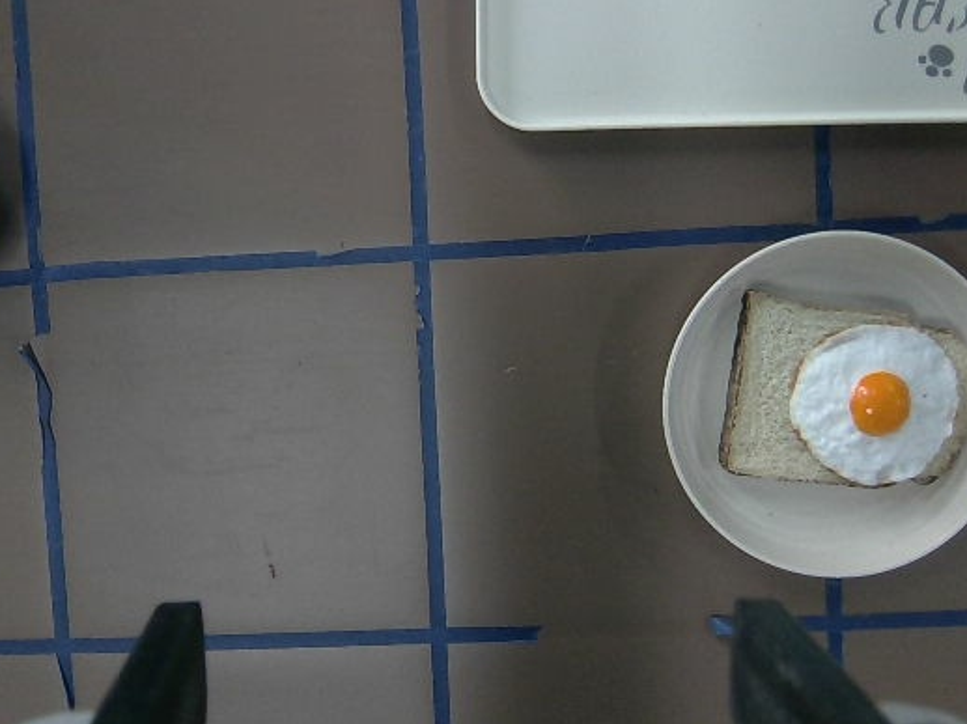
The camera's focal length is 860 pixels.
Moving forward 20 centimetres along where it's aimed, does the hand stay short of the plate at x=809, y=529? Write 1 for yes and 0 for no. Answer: 1
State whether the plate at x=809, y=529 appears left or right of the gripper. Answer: right
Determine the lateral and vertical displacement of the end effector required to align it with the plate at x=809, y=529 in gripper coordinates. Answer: right by 23.5 centimetres, down by 10.8 centimetres
